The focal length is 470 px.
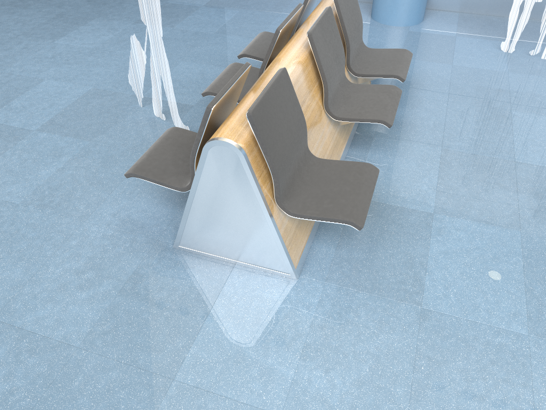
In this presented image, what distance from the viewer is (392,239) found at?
271cm

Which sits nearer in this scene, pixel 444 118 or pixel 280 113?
pixel 280 113

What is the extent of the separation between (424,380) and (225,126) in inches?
56.1

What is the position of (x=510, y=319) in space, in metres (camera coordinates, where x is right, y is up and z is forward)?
(1.15, -0.55, 2.29)

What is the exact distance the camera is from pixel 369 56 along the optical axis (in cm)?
368

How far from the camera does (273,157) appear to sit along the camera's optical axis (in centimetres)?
217

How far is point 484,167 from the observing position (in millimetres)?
3230

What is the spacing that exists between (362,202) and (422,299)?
58cm

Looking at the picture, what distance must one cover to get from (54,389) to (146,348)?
41 centimetres

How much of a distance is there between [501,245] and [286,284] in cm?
125

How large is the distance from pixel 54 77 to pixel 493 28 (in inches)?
178

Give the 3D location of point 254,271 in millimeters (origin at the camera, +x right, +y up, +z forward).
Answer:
(-101, -355, 2528)

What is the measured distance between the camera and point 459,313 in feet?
7.61

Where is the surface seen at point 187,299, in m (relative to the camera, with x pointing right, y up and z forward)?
(-0.43, -0.48, 2.39)

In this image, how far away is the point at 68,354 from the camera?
2155mm

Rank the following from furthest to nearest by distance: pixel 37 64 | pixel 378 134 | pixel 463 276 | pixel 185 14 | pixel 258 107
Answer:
pixel 185 14
pixel 37 64
pixel 378 134
pixel 463 276
pixel 258 107

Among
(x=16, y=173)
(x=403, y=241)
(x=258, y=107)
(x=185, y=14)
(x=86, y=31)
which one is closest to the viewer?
(x=258, y=107)

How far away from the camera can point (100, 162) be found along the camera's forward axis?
10.8 feet

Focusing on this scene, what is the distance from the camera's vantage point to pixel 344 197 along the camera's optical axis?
7.74 feet

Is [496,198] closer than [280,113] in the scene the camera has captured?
No

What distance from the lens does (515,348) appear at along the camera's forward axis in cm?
217

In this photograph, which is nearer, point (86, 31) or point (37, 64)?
point (37, 64)

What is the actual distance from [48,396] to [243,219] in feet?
3.75
